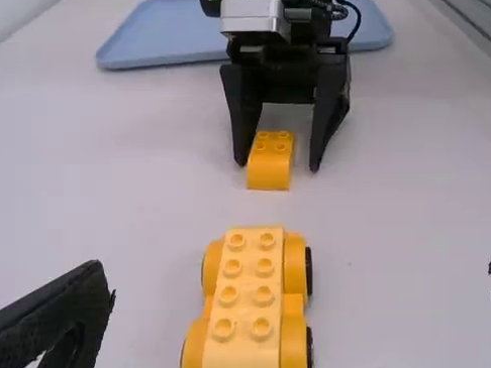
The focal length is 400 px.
- distance camera to the small yellow block at column 271, row 154: 0.298 m.
- width of the small yellow block at column 271, row 154 in scene: 0.032 m.
